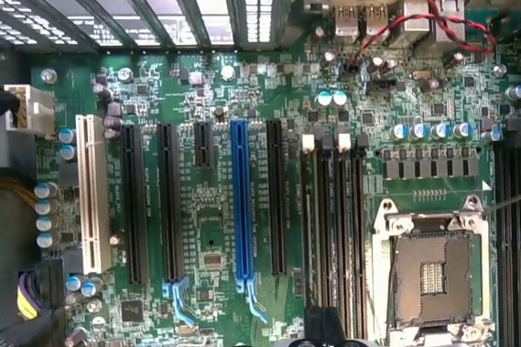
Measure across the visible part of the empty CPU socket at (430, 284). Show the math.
Physical span ≈ 5.7 cm
Opposite edges: (430, 235), (431, 325)
Span in pixels = √((431 − 430)² + (325 − 235)²) = 90 px
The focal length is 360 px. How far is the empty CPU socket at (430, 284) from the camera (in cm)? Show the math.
Depth = focal length × physical span / span in pixels = 360 × 5.7 / 90 = 22.8 cm
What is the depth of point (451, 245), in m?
0.225
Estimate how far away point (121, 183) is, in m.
0.207
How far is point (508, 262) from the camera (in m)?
0.229
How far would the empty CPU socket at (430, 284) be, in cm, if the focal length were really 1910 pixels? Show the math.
Depth = focal length × physical span / span in pixels = 1910 × 5.7 / 90 = 121.0 cm
